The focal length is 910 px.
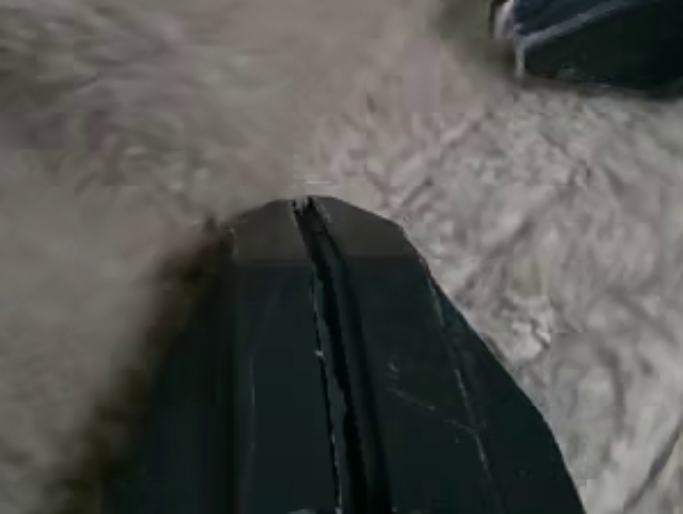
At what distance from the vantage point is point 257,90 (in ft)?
0.33

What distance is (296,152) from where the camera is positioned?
101 mm

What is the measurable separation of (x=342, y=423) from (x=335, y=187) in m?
0.04

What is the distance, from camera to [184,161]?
0.09 meters

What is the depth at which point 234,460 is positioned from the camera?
6.2 centimetres

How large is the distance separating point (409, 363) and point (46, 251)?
0.112 feet

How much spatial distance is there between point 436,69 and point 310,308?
0.05 meters

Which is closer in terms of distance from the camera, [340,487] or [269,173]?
[340,487]

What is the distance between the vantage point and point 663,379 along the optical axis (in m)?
0.10

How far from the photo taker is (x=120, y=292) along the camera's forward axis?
8.2cm

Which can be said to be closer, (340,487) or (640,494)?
(340,487)

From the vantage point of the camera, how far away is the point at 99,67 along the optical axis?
88 mm

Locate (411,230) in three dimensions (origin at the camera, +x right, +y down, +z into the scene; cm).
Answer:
(0.8, -0.3, 10.5)

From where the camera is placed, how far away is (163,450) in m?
0.06

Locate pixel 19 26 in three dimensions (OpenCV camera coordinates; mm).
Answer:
(-32, -23, 84)

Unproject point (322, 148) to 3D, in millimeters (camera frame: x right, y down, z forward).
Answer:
(-2, -13, 104)

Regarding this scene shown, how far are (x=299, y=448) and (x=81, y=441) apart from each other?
0.02m

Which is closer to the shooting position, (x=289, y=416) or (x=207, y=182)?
(x=289, y=416)

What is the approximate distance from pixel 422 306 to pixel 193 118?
34 mm

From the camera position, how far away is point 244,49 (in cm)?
10.0

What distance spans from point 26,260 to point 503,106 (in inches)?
2.58
